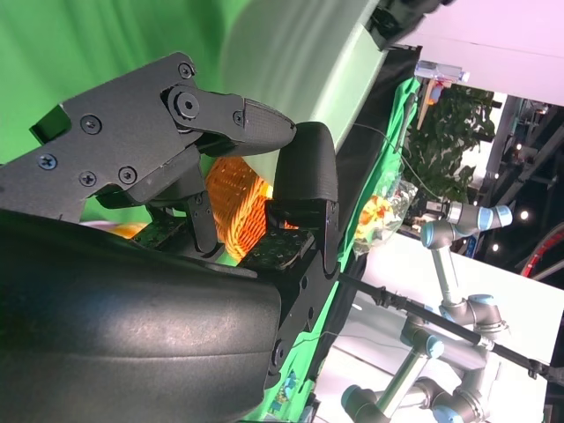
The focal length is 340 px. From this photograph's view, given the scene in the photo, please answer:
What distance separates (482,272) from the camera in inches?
74.81

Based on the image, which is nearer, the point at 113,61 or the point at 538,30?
the point at 113,61

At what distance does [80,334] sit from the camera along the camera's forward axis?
0.206ft

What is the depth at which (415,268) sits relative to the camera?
1.917 m

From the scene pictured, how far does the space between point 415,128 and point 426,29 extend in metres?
1.771

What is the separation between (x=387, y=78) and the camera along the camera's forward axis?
1165 mm

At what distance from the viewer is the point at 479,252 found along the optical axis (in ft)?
20.080

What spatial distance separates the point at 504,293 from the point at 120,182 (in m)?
2.168

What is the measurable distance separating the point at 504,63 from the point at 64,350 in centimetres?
328.8

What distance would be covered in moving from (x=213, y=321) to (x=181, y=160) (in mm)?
58

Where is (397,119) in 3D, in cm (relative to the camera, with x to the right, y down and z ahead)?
(36.9, -30.4, 113.5)

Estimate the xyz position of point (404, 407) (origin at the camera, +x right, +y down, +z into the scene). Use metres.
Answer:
(0.520, 0.868, 1.494)

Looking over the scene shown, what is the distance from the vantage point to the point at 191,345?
0.260ft

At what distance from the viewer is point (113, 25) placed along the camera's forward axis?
0.832 ft

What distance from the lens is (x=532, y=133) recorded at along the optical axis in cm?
554.3

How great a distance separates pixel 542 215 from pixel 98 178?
7168 mm

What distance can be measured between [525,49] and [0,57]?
122.52 inches

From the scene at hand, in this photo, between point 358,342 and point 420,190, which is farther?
point 358,342

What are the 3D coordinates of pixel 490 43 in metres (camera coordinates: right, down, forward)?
(1.527, -1.256, 2.539)

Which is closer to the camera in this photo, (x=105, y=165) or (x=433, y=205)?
(x=105, y=165)

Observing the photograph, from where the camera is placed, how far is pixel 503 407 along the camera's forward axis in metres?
1.589

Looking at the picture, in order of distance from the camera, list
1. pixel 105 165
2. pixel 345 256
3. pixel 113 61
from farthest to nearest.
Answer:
pixel 345 256, pixel 113 61, pixel 105 165

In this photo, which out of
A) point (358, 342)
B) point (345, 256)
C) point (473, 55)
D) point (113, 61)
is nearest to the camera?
point (113, 61)
